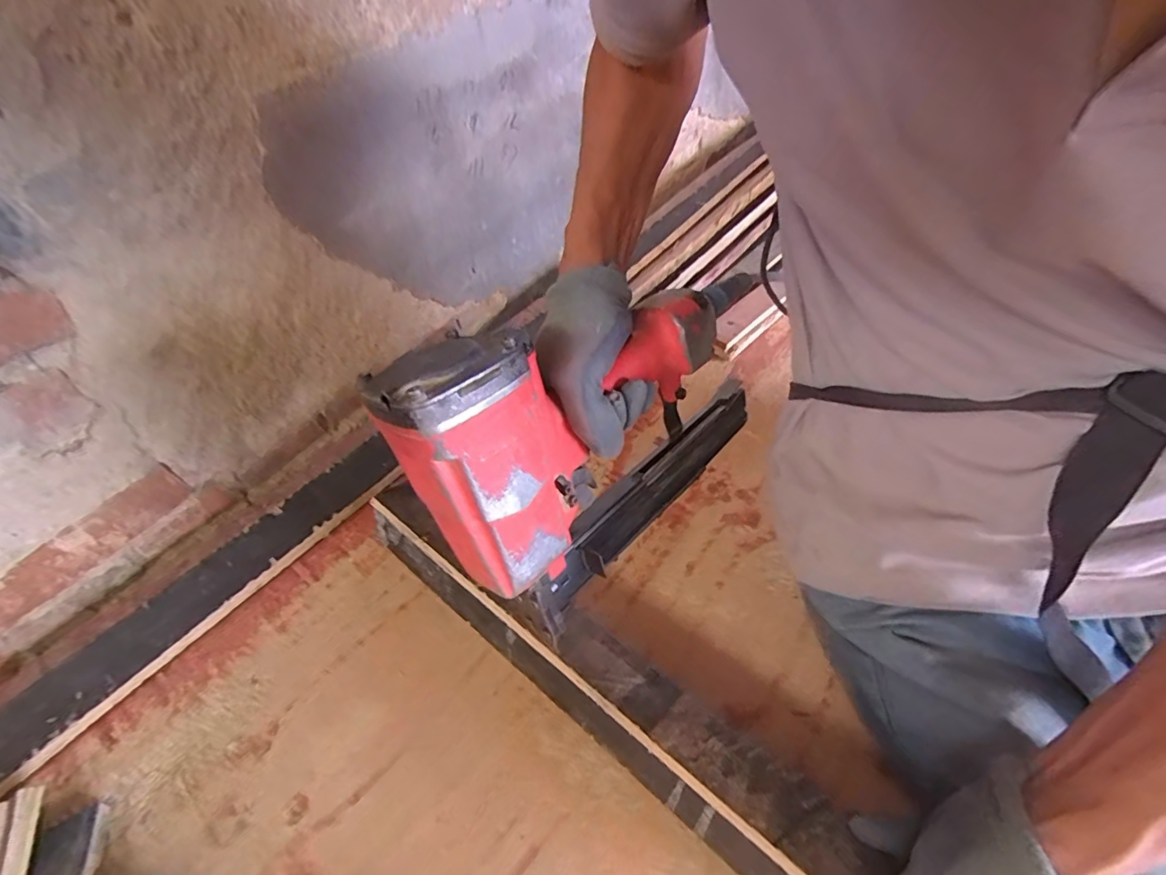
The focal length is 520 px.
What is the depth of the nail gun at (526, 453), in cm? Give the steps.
Edge pixels: (409, 484), (713, 307)
Actual size ≈ 26.0 cm
Size in the image = sqrt((713 - 409)^2 + (484 - 307)^2) = 352 px
Distance from the camera = focal length * actual size / size in the image = 520 * 26.0 / 352 = 38.4 cm
